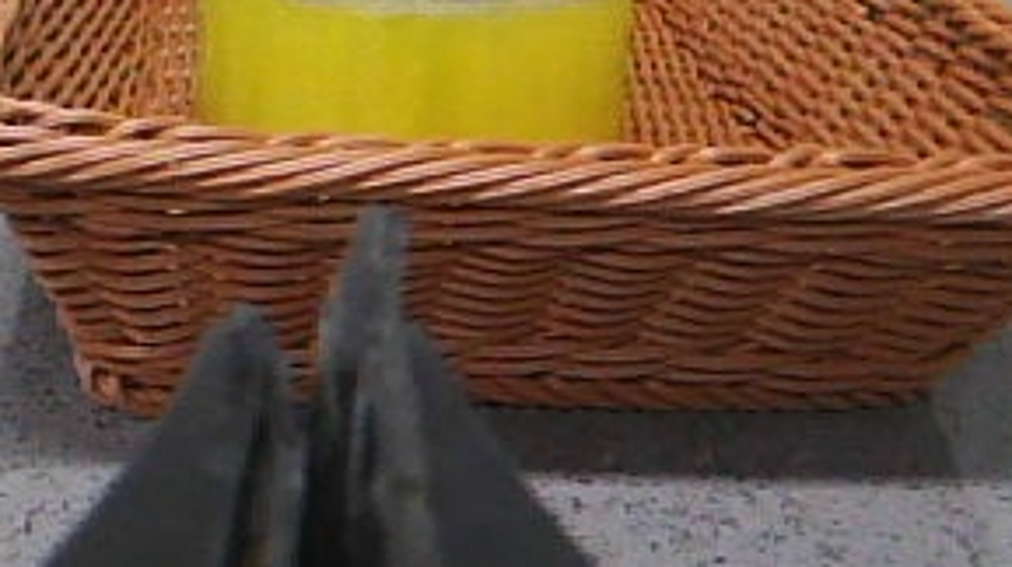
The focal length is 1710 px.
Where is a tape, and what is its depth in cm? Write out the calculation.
Pixel: (393, 19)
Opposite edges: (199, 15), (627, 26)
Span in pixels = sqrt((627 - 199)**2 + (26 - 15)**2) = 428 px
Physical span ~ 10.3 cm
Depth = focal length * physical span / span in pixels = 1710 * 10.3 / 428 = 41.2 cm
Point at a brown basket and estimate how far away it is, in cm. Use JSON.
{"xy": [870, 166], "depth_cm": 30.2}
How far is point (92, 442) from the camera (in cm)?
32.7
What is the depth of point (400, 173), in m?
0.290
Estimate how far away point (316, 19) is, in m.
0.391
